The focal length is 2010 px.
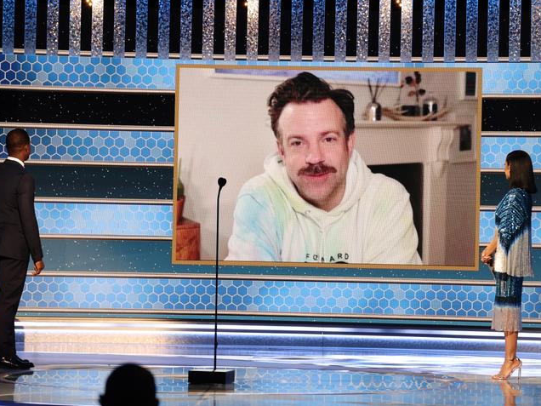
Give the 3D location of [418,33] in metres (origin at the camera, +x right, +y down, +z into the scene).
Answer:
(1.07, -1.23, 14.56)

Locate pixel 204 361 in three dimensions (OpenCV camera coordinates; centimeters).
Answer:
(-41, 97, 1236)

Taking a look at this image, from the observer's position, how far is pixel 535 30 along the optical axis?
14.3 metres

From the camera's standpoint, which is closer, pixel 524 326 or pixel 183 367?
pixel 183 367

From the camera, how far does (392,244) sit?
47.6ft

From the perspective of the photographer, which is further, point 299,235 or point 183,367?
point 299,235

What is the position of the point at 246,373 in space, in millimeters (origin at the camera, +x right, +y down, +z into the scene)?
(-132, 927, 10930)

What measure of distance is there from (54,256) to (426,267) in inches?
107

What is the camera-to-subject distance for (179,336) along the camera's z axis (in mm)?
14554

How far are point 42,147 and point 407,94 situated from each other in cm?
270

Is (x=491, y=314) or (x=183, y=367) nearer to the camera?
(x=183, y=367)

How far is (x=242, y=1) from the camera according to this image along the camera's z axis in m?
14.7

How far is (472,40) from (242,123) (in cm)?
177

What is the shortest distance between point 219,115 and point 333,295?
60.8 inches

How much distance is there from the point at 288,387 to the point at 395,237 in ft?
16.0

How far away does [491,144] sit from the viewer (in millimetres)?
14385

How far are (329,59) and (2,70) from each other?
2394mm

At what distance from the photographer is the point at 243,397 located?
29.5 feet

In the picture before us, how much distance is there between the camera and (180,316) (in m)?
14.7

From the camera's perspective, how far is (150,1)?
1473 cm

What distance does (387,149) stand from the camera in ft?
47.3
